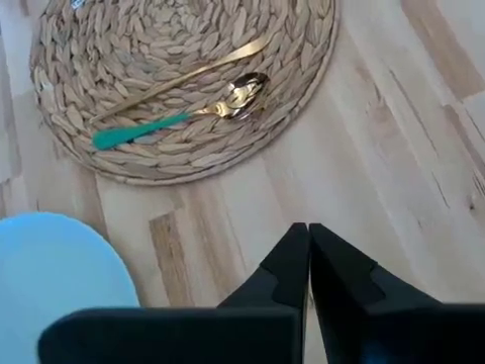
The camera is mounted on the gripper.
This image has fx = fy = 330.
Can you confirm the jaws are lined up with the teal-handled gold spoon seen at (246, 87) to within 20 mm?
(A) Yes
(B) No
Answer: B
